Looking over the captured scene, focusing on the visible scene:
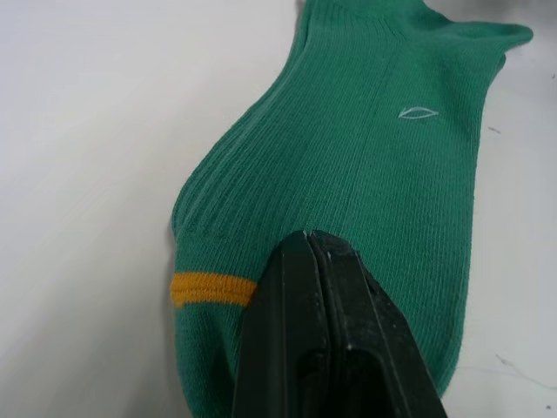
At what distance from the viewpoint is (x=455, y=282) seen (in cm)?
9.5

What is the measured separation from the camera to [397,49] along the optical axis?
0.15 meters

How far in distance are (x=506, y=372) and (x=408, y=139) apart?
0.259 feet

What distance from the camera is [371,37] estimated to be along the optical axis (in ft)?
0.51

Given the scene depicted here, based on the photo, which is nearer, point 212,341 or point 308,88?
point 212,341

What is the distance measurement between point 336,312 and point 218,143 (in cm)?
7.7

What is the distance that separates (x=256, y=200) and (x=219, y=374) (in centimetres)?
4.5

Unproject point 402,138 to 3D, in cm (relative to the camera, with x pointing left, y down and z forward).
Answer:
(-4.5, -2.5, 12.5)

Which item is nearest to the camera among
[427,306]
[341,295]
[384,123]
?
[341,295]

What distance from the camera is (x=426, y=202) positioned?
0.11m

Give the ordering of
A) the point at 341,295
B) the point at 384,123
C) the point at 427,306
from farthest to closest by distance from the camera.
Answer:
the point at 384,123 → the point at 427,306 → the point at 341,295

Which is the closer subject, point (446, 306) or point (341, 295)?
point (341, 295)

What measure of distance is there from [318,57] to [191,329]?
0.12 m

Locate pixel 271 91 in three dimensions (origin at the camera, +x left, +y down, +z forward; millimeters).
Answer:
(3, -48, 140)

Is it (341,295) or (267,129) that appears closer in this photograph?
(341,295)

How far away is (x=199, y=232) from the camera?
9.0 centimetres

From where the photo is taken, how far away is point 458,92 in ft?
0.45

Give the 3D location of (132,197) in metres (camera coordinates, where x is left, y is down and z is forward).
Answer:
(0.048, -0.004, 0.112)

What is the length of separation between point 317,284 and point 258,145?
0.187 ft

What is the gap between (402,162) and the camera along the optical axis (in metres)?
0.12

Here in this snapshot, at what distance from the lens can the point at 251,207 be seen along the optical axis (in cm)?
9.5

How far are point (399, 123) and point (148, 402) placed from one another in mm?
120

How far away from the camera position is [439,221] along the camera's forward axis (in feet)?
0.34
